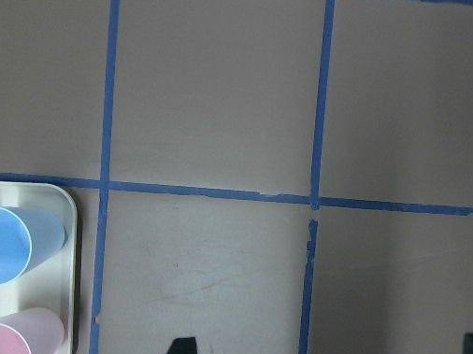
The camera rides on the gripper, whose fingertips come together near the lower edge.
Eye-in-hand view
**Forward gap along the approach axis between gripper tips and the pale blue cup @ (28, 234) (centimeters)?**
24.8 centimeters.

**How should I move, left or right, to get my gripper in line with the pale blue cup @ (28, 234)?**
Left.

